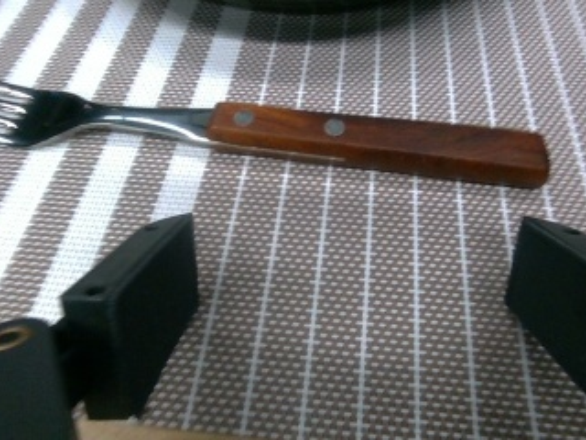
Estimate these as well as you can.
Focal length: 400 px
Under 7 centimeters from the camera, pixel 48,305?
No
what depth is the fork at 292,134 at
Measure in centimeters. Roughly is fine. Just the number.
11
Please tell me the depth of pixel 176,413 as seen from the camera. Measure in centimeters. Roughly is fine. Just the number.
9
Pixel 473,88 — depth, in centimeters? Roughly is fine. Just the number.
13
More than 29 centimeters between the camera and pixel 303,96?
No
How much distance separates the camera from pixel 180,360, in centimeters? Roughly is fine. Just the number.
10
